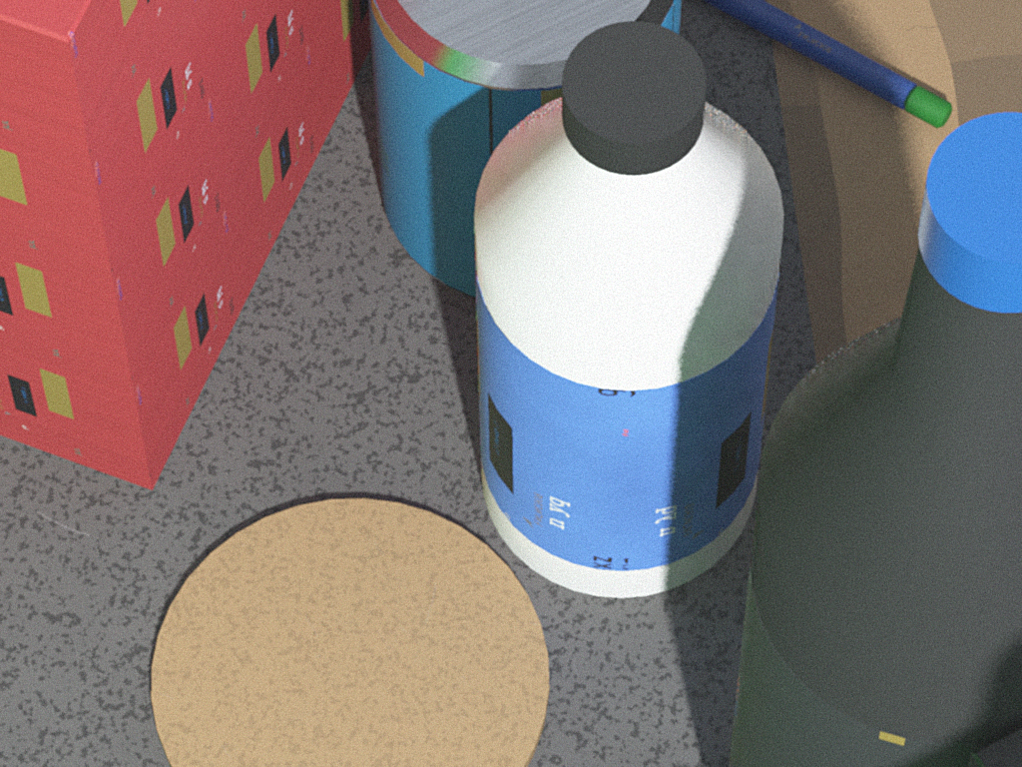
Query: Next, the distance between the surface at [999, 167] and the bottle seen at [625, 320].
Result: 19.1 centimetres
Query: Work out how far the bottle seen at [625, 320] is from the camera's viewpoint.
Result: 87.7 centimetres
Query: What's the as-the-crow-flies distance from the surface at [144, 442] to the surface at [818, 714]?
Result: 22.7 centimetres
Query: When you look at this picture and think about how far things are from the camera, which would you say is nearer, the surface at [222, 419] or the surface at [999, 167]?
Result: The surface at [999, 167]
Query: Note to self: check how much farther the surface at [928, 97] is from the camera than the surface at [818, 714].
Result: 22.7 centimetres
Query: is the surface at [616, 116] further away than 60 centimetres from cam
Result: Yes
